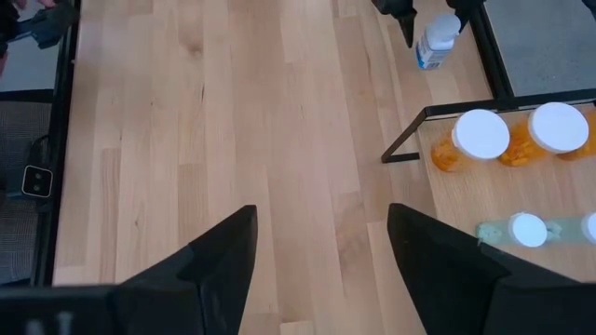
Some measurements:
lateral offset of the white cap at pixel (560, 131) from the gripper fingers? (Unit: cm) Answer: right by 21.1
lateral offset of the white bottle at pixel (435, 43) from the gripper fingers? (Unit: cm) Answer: right by 19.6
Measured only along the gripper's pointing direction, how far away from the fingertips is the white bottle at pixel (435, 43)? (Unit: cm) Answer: 39.7
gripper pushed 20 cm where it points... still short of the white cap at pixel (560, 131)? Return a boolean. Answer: False
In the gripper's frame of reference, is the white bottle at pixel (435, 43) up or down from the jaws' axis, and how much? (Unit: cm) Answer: up by 7.1
